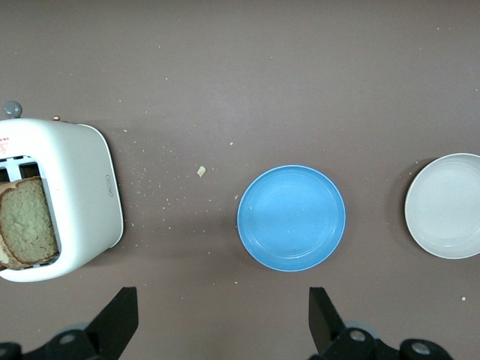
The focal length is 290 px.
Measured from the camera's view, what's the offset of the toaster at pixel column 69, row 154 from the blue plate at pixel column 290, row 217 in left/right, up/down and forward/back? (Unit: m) 0.331 meters left / 0.104 meters up / 0.149 meters back
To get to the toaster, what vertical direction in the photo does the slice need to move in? Up
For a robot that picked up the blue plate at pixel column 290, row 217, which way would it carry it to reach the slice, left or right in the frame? Left
